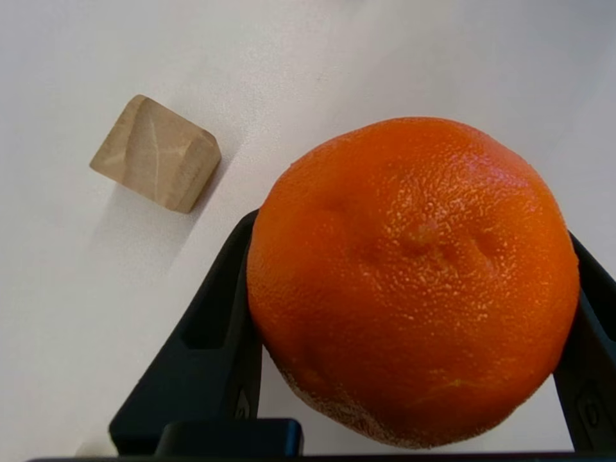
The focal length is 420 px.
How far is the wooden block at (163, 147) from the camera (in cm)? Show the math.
Actual size ≈ 2.5 cm
Edge pixels: (137, 193), (182, 117)
Size in the image = √((182 − 137)² + (193 − 117)²) = 88 px
Distance from the camera = focal length × actual size / size in the image = 420 × 2.5 / 88 = 11.9 cm
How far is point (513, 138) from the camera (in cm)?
17.5
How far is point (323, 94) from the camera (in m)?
0.153
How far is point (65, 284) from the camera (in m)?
0.131
